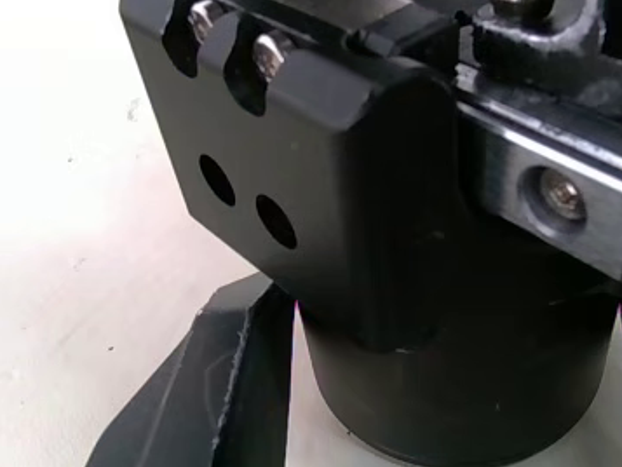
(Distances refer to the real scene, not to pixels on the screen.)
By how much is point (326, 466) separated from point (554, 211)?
0.063 metres

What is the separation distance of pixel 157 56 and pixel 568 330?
54mm

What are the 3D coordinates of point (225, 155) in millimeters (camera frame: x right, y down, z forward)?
(-8, -8, 69)

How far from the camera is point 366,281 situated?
63 mm

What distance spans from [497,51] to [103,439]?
5.1 cm

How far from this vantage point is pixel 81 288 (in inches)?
5.58

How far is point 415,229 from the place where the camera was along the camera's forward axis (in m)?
0.062

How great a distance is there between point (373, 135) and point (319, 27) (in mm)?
12

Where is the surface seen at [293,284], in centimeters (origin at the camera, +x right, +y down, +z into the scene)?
(-0.2, 0.5, 7.2)

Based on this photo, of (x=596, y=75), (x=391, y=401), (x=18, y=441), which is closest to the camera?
(x=596, y=75)

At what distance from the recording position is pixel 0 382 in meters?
0.127

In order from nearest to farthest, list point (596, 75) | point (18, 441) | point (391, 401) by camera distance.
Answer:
1. point (596, 75)
2. point (391, 401)
3. point (18, 441)

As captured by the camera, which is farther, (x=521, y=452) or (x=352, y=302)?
(x=521, y=452)

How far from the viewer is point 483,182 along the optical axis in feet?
0.199

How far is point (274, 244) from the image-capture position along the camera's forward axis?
0.070m

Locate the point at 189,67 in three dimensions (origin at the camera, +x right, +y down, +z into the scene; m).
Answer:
(-0.012, -0.016, 0.070)

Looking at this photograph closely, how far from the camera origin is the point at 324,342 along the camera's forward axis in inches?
3.45

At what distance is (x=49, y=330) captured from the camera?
0.135m

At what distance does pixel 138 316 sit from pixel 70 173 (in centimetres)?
5.7

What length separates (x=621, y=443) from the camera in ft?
0.323

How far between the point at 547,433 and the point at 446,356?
0.028m

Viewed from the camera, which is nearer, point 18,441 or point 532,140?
point 532,140
